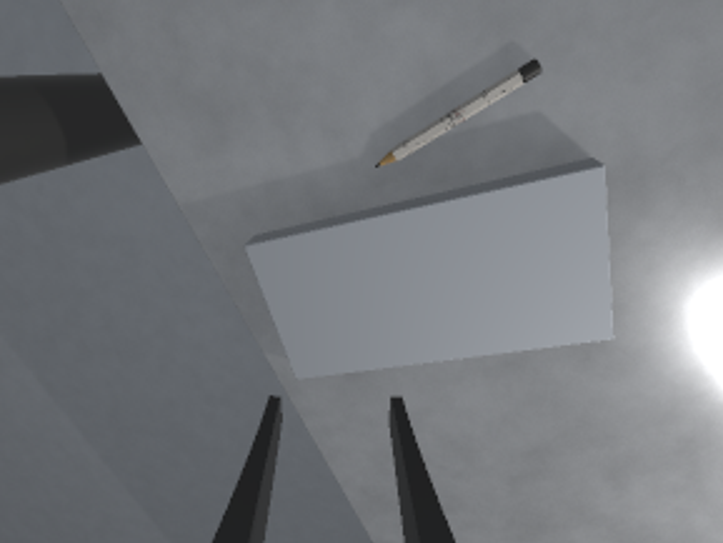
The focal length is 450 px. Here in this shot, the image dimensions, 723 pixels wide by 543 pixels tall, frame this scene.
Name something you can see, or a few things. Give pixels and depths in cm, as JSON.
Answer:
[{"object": "box", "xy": [444, 274], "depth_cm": 33.7}, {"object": "pencil", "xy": [464, 111], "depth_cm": 30.5}]

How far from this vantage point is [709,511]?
1.405ft

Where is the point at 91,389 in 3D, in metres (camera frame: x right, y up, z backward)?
(-0.885, -0.388, -1.409)

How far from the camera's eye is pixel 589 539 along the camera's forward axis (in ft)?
1.526

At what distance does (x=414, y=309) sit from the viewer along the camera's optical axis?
35.2 centimetres

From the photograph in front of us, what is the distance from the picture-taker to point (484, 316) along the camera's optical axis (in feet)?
1.138

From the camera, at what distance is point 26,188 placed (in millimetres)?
1136

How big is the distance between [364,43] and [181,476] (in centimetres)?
163.6

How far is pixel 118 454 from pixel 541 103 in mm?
1740

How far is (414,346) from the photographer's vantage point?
367mm

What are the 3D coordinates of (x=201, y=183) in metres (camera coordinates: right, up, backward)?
(-0.132, 0.070, -0.361)

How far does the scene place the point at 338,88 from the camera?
0.318 metres

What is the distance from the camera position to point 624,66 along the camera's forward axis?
0.291m
